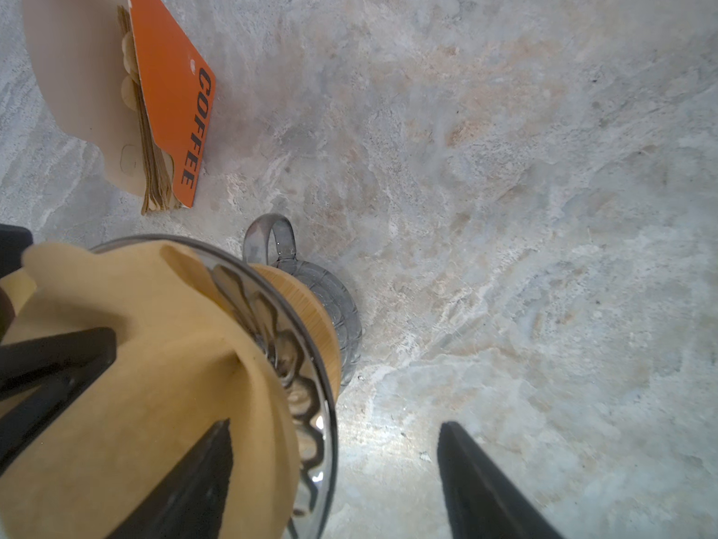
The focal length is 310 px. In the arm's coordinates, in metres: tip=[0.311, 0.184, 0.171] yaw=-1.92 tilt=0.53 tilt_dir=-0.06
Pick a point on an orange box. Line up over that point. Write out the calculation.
Orange box: at (170, 105)
Spot straight below the gripper: (332, 438)
Gap right in the picture ≈ -0.127 m
Gap up in the picture ≈ 0.155 m
Picture right, in the arm's axes = (cos(yaw), sin(yaw)) = (cos(-1.92), sin(-1.92)) = (-0.342, -0.940)
Picture up, in the arm's axes = (-sin(yaw), cos(yaw)) = (0.940, -0.342)
Move = gap right × picture right + gap up × picture up = -0.127 × (-0.342, -0.940) + 0.155 × (0.940, -0.342) = (0.189, 0.066) m
Goal = tip + move = (0.311, 0.184) + (0.189, 0.066) = (0.500, 0.250) m
Distance to move = √(0.189² + 0.066²) = 0.200 m
Already lined up (within 0.02 m)? 0.200 ≥ 0.02, so no
